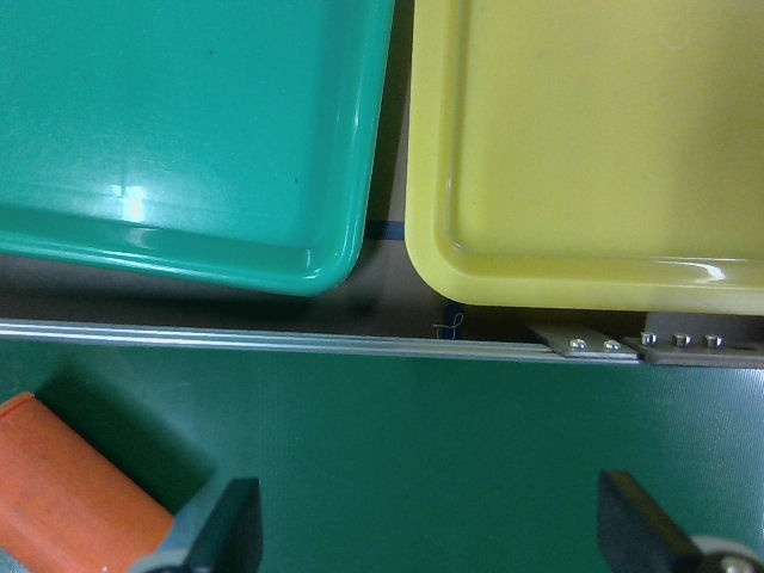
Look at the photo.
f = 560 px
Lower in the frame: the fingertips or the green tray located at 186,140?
The fingertips
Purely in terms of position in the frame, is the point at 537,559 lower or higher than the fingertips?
Lower
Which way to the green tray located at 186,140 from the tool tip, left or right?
Left
